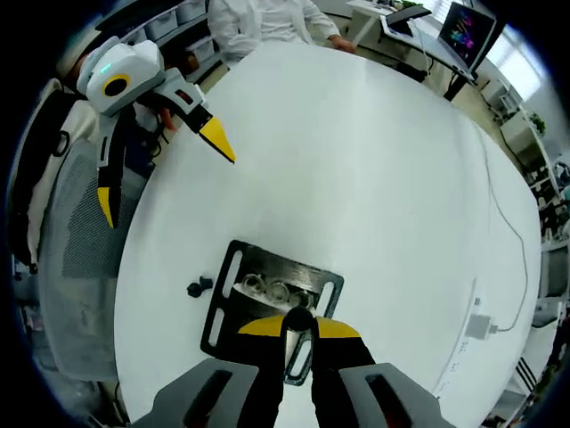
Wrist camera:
Find the real distance, not the image one, between the upright vials @ (279,291) and the dark stopper @ (299,318). Report lengths in centimetres.
Answer: approximately 4.6 cm
Is the vise @ (232,267) at less than 10 cm from the camera?
Answer: no
Camera-to-dark stopper @ (299,318) range? Report lengths in centimetres.
Answer: approximately 11.4 cm
Using depth, how far is the vise @ (232,267) from the surface at (239,161)? Report lengths in centimetres.
Answer: approximately 13.6 cm
